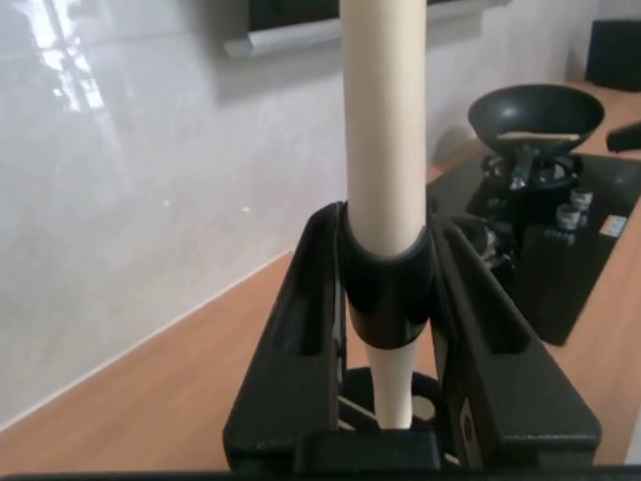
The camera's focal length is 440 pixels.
handle pixel	(383, 120)
viewer distance to the dark pan	948 mm
more remote of the surface at (18, 203) and the surface at (249, 340)	the surface at (249, 340)
